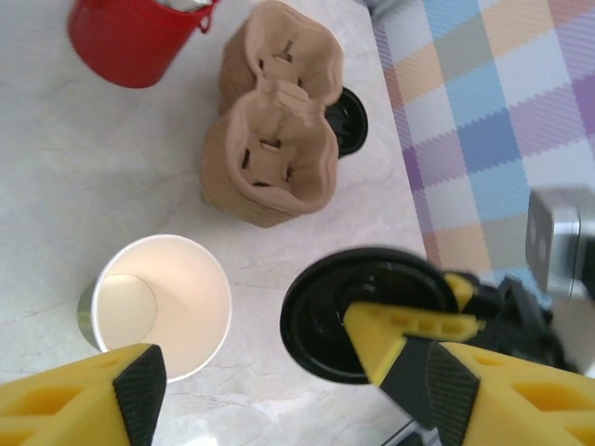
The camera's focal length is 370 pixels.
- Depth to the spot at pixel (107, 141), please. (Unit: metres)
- Roughly 0.325 metres from the viewpoint.
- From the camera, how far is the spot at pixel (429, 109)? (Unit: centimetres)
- 70.4 centimetres, roughly.
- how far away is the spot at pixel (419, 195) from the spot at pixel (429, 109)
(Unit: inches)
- Close to 6.6 inches.
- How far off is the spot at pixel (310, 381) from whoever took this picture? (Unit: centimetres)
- Its depth is about 41.9 centimetres.
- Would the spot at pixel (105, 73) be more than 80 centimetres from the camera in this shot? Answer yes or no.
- No.
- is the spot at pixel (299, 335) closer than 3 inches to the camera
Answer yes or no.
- No.
